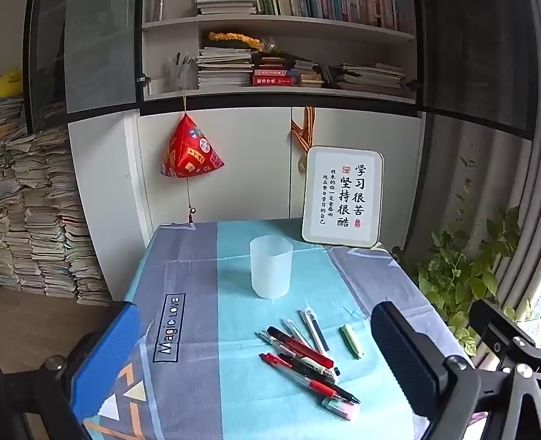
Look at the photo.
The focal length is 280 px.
- How far away does the framed calligraphy sign at (344, 197) sit from the point where this was shot?
- 0.653m or so.
- What's the spatial distance between the pale green highlighter at (353, 339) and the framed calligraphy sign at (344, 197)?
- About 0.363m.
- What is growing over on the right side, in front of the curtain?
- A leafy green plant
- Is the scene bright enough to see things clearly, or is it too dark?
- Bright enough to see clearly
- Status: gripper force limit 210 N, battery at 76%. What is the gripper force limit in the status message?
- The gripper force limit is 210 N.
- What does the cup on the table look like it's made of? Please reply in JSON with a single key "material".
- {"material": "plastic"}
- Distance of the red hanging ornament at (191, 151) from the lens?
- Its depth is about 0.751m.
